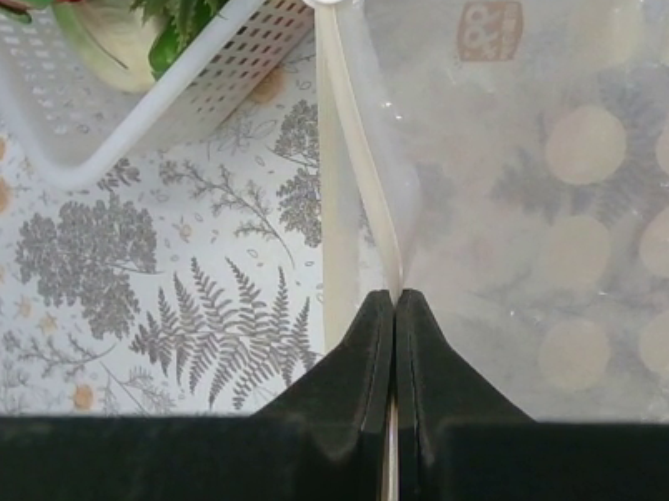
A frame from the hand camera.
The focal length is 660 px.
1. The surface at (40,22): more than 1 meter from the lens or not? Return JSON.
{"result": false}
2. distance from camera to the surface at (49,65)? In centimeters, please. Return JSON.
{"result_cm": 41.7}
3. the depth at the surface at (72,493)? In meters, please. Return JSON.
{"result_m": 0.034}
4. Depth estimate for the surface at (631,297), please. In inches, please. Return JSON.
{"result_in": 12.4}
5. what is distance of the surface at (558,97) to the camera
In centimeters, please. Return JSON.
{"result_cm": 33.4}
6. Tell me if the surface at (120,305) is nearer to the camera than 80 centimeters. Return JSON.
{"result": true}
